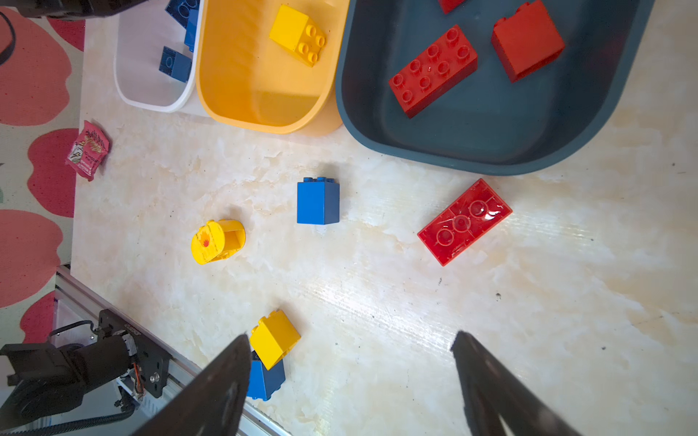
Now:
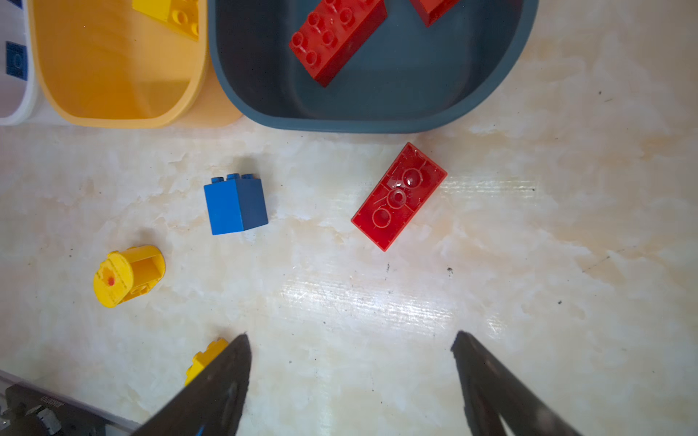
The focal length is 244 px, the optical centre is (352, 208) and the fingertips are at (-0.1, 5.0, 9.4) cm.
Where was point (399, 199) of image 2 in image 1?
[462, 224]
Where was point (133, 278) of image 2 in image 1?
[224, 245]
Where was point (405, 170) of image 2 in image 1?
[473, 201]
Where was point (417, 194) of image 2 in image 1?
[480, 223]
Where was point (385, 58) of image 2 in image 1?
[468, 103]
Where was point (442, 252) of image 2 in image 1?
[494, 278]
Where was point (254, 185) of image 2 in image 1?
[335, 189]
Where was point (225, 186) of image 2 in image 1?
[315, 187]
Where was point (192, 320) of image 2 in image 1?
[258, 289]
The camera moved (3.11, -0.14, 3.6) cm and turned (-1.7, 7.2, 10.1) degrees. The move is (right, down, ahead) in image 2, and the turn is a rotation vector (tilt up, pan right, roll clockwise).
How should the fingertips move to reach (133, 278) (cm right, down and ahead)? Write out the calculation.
Match in image 1: (224, 245)
Lens distortion: small
With the camera's turn undone = (224, 245) rotated by (1.7, -7.2, -10.1) degrees = (192, 266)
Disparity in x = 192 - 133 = 59 px
Pixels from centre = 192 - 352 = -160 px
Depth = (focal length · move right - pixels from centre · move ahead) / disparity = (244 · 3.11 - (-160) · 3.6) / 59 = (758.84 - (-576)) / 59 = 1334.84 / 59 = 22.6 cm
Right of the camera ≈ -20.4 cm
Down from the camera ≈ 6.2 cm
From the fingertips = (right, down, depth) - fingertips = (-20.4, 6.2, 22.6) - (-0.1, 5.0, 9.4) = (-20.3, 1.2, 13.2) cm
Between the fingers? no
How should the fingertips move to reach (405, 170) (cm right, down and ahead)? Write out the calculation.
Match in image 1: (473, 201)
Lens distortion: small
With the camera's turn undone = (473, 201) rotated by (1.7, -7.2, -10.1) degrees = (434, 177)
Disparity in x = 434 - 405 = 29 px
Pixels from centre = 434 - 352 = 82 px
Depth = (focal length · move right - pixels from centre · move ahead) / disparity = (244 · 3.11 - 82 · 3.6) / 29 = (758.84 - 295.2) / 29 = 463.64 / 29 = 16.0 cm
Right of the camera ≈ 3.5 cm
Down from the camera ≈ -2.3 cm
From the fingertips = (right, down, depth) - fingertips = (3.5, -2.3, 16.0) - (-0.1, 5.0, 9.4) = (3.6, -7.3, 6.6) cm
Between the fingers? no
